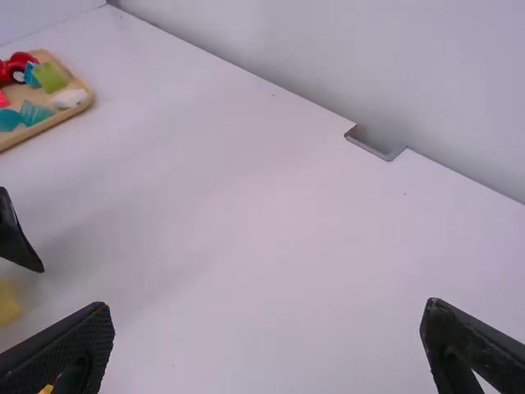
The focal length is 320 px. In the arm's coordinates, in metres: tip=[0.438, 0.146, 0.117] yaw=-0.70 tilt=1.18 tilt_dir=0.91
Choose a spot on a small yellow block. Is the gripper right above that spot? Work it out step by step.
Small yellow block: pixel (9, 303)
Going straight down, the gripper lands: below the picture
Error right in the picture ≈ -0.245 m
Error up in the picture ≈ 0.083 m
Picture right, in the arm's axes = (cos(yaw), sin(yaw)) = (cos(-0.70), sin(-0.70)) = (0.765, -0.644)
Picture up, in the arm's axes = (-sin(yaw), cos(yaw)) = (0.644, 0.765)
Move = error right * picture right + error up * picture up = -0.245 * (0.765, -0.644) + 0.083 * (0.644, 0.765) = (-0.134, 0.221) m
New position = tip + move = (0.438, 0.146) + (-0.134, 0.221) = (0.304, 0.367) m
Distance to move = sqrt((-0.134)^2 + 0.221^2) = 0.258 m
Lined up (within 0.02 m)? 0.258 >= 0.02, so no
